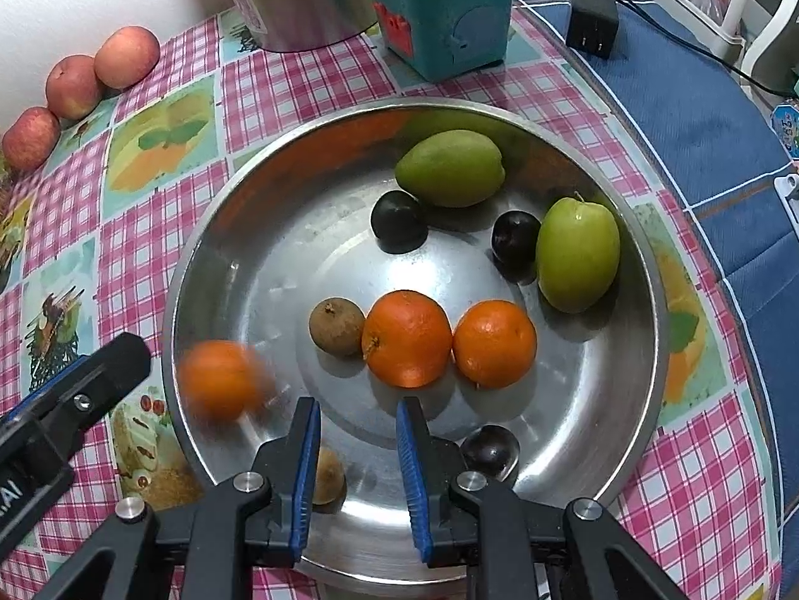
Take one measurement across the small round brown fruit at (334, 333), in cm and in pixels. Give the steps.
Physical size ~ 2.6 cm
Edges: (331, 354), (340, 298)
Size in pixels = sqrt((340 - 331)**2 + (354 - 298)**2) = 57 px
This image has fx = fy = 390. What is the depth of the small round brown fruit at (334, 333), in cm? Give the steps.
Distance = focal length * physical size / size in pixels = 390 * 2.6 / 57 = 17.8 cm
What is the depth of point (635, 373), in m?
0.137
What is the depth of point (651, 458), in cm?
14.2
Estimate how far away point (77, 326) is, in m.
0.243
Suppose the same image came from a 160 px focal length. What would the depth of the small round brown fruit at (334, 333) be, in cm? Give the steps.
Distance = focal length * physical size / size in pixels = 160 * 2.6 / 57 = 7.3 cm
